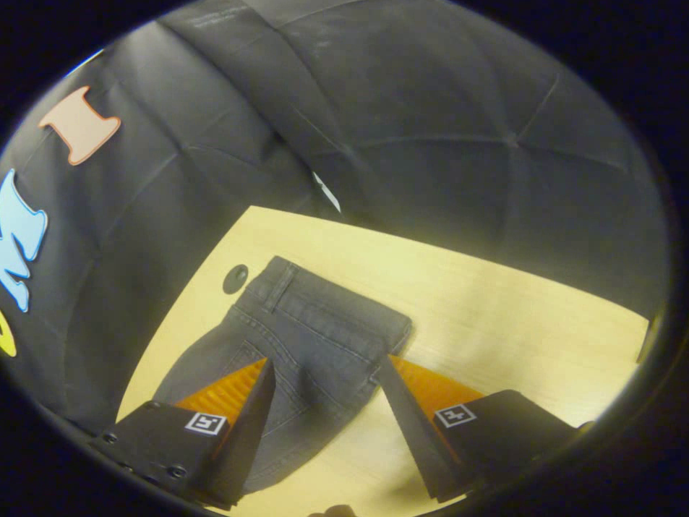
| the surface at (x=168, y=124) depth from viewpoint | 0.38 m |
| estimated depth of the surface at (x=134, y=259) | 0.43 m |
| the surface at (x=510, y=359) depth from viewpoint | 0.13 m |
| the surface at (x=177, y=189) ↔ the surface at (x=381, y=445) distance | 0.68 m |
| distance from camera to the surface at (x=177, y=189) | 0.47 m |
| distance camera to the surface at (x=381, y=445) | 0.14 m |
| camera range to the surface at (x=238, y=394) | 0.09 m |
